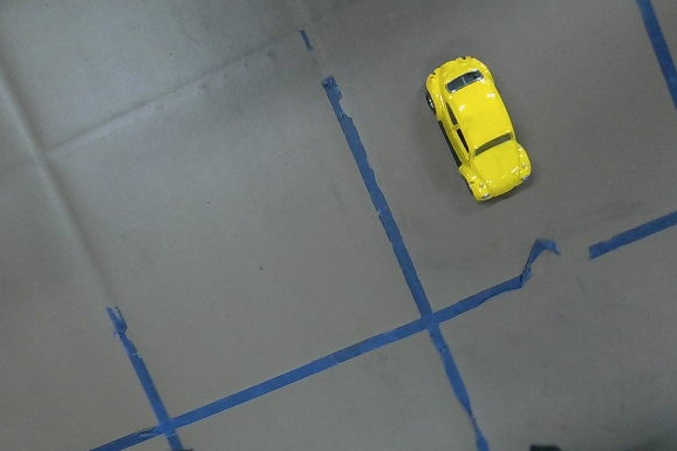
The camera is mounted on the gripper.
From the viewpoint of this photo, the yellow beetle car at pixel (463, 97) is 36.6 centimetres away.
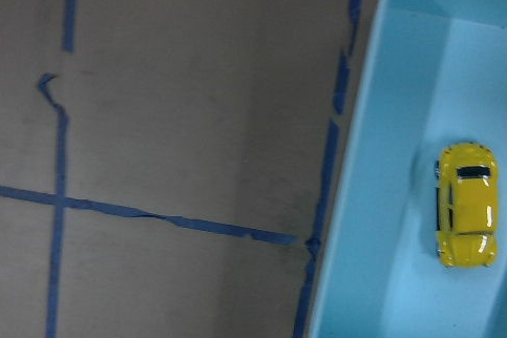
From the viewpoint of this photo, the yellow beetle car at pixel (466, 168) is 38.4 centimetres away.
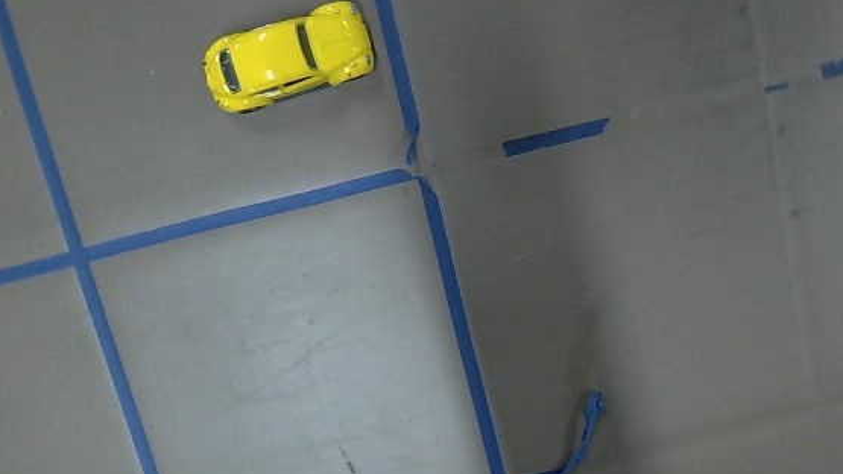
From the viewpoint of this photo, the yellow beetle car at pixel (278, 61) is 42.4 centimetres away.
